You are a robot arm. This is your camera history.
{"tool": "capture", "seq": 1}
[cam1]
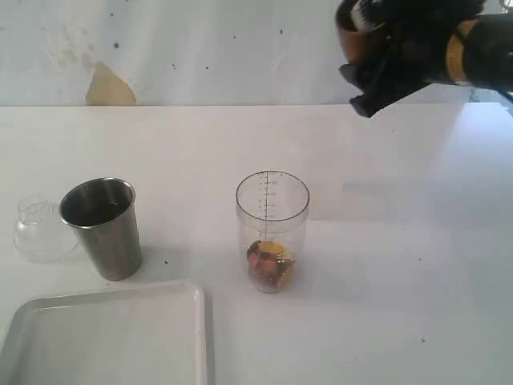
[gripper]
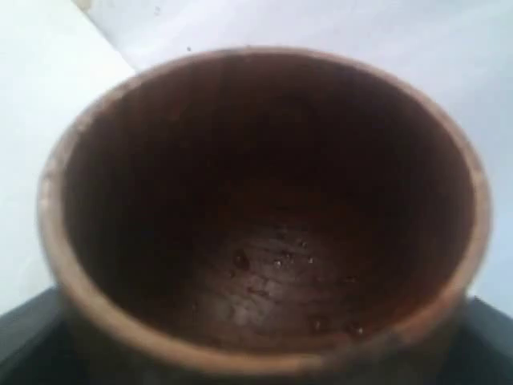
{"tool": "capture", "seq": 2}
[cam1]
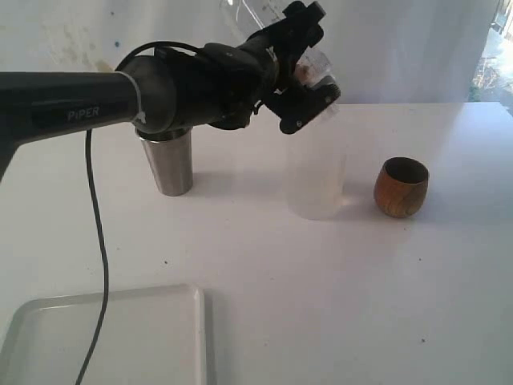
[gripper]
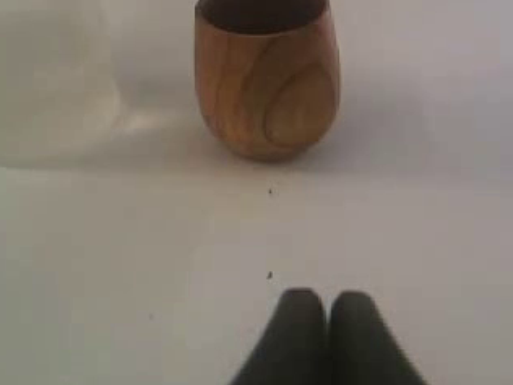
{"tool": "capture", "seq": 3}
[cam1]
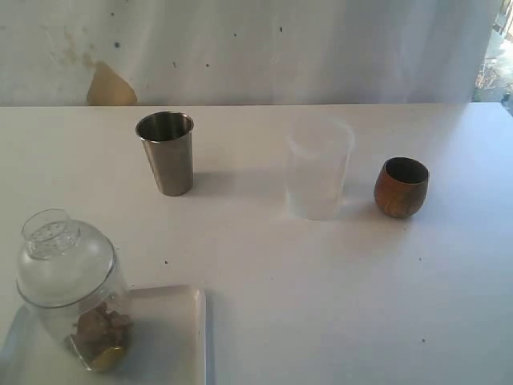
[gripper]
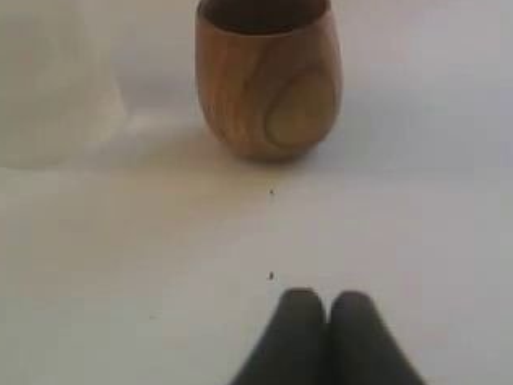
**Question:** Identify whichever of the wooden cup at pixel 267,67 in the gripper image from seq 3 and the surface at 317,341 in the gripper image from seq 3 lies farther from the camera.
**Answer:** The wooden cup at pixel 267,67 in the gripper image from seq 3

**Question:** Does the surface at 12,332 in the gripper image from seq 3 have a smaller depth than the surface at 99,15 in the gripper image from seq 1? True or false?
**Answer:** True

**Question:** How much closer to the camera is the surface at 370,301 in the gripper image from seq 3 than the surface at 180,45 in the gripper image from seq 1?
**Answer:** 18.7 centimetres

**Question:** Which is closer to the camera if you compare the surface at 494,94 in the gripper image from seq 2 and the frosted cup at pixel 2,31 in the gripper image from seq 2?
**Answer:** The frosted cup at pixel 2,31 in the gripper image from seq 2

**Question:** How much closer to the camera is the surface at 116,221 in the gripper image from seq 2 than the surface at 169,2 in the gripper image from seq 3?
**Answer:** 20.8 centimetres

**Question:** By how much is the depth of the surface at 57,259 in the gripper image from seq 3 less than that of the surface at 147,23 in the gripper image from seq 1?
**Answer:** 15.8 centimetres

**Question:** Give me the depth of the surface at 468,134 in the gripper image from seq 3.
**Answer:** Around 47.2 centimetres

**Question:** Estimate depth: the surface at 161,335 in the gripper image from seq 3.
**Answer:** Around 36.5 centimetres

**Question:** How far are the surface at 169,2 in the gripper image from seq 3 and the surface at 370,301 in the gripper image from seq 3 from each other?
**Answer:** Around 35.6 centimetres

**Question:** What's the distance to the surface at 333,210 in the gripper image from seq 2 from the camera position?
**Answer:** Around 42.5 centimetres

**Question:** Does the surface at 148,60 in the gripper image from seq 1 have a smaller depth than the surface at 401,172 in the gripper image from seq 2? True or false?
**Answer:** False

